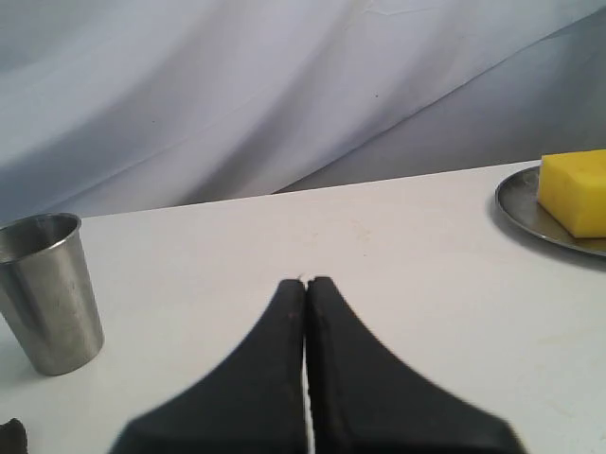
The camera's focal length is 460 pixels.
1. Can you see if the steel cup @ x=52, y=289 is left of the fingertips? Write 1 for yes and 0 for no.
1
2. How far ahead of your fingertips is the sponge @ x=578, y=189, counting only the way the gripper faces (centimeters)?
about 34.5 centimeters
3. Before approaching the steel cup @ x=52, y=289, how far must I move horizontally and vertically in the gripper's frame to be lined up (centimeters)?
19.2 centimeters left; 11.5 centimeters down
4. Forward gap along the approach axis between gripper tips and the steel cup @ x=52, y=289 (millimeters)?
about 214 millimeters
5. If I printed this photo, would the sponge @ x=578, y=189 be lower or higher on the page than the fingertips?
higher
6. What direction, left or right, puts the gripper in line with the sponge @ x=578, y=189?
right
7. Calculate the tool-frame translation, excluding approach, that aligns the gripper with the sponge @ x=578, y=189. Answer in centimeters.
27.4 centimeters right; 7.8 centimeters down
